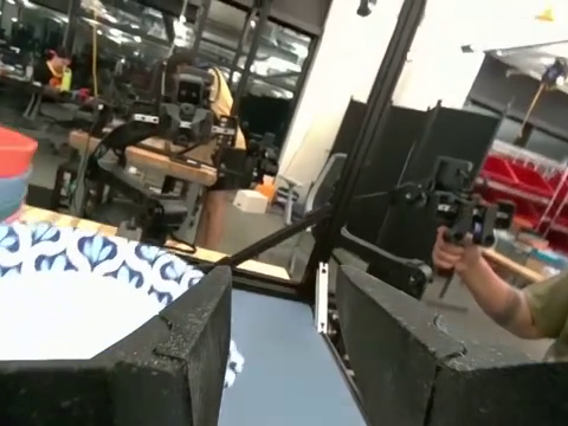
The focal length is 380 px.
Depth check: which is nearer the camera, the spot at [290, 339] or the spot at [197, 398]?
Of the two, the spot at [290, 339] and the spot at [197, 398], the one nearest the camera is the spot at [197, 398].

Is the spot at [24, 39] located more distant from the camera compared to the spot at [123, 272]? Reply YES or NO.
YES

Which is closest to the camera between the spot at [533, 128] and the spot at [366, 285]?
Of the spot at [533, 128] and the spot at [366, 285], nearest the camera position is the spot at [366, 285].

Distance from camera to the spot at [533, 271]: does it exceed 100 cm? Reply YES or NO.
YES

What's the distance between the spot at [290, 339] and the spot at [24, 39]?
From the spot at [290, 339] to the spot at [24, 39] it is 420.2 cm.

